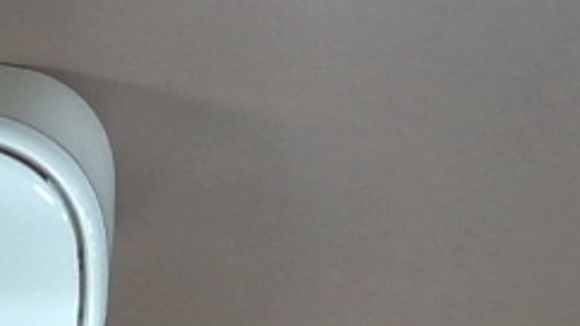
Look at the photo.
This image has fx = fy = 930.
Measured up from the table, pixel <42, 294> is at 13.9 cm.
